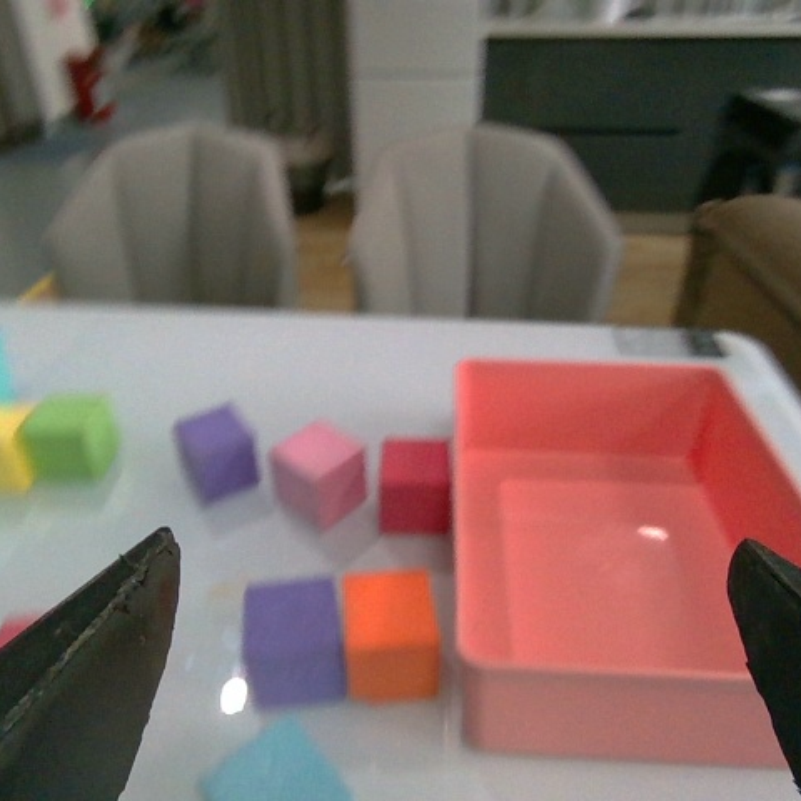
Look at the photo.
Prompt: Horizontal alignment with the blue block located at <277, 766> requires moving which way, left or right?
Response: left

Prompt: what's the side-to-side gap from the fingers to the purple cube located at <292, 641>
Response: left: 7.4 cm

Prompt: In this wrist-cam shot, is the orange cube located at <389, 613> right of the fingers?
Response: no

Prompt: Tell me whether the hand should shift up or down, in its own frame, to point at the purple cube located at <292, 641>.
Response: down

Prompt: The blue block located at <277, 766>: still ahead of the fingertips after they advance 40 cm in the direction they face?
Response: no

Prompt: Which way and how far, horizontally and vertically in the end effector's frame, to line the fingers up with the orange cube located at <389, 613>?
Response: left: 1.5 cm and down: 25.4 cm

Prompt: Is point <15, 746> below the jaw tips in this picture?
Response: yes

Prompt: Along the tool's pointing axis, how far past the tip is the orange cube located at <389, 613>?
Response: 22.4 cm

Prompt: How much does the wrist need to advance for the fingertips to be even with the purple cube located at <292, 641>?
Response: 20.6 cm

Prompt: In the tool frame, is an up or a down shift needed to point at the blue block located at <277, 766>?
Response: down

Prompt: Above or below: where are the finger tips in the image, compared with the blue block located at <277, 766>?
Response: above

